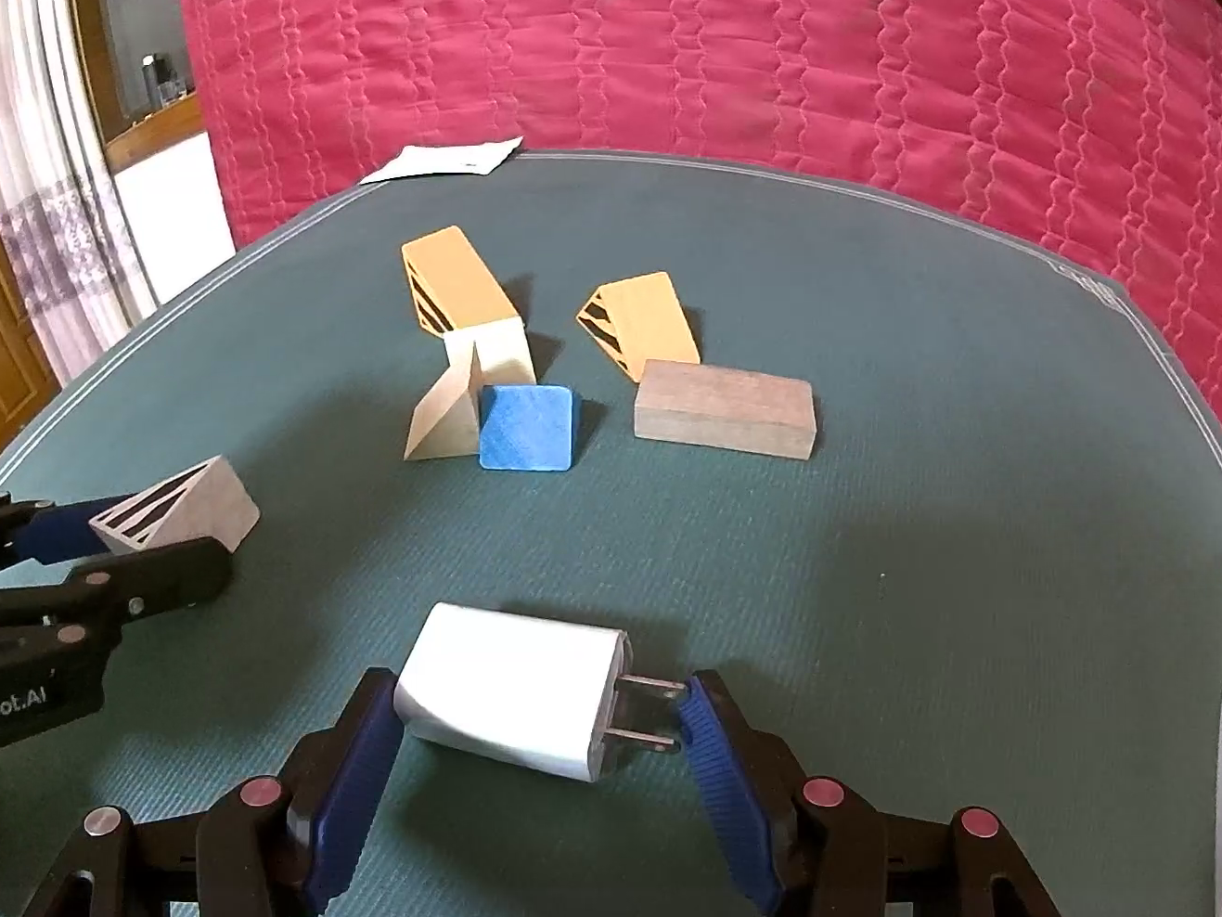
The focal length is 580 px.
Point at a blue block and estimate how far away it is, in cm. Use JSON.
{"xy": [529, 426], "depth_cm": 17.9}
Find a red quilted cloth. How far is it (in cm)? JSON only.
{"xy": [379, 49], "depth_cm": 48.1}
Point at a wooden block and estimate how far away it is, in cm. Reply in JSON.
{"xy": [700, 405], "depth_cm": 17.5}
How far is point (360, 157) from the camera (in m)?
0.60
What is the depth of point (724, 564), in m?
0.15
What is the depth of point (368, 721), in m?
0.10
